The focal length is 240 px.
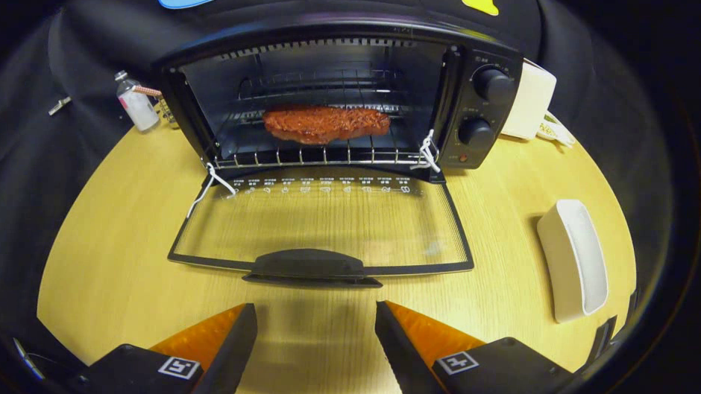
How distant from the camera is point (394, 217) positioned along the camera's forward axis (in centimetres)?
24.6

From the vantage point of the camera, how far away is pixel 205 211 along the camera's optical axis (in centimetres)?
24.3

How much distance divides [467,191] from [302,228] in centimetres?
19.9

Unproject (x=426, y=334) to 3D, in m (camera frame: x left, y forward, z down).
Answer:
(-0.041, 0.098, 0.075)

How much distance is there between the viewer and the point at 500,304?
0.614ft

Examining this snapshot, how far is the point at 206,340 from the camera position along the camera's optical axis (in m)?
0.080

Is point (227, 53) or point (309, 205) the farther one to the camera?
point (309, 205)

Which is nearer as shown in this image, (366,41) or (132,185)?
(366,41)

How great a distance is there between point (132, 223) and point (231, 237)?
0.169 meters

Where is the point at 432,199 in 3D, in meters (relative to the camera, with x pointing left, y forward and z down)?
(-0.092, 0.261, 0.003)

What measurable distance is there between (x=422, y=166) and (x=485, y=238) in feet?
0.370

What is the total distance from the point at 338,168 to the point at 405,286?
6.51 inches

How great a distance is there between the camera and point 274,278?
0.189 meters

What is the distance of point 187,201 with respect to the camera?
0.827 feet

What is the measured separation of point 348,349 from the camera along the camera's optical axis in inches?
6.48

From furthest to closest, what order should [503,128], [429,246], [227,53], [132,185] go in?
1. [503,128]
2. [132,185]
3. [429,246]
4. [227,53]

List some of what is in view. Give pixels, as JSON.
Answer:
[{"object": "meat", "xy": [326, 124]}]

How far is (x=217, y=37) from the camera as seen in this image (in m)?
0.127
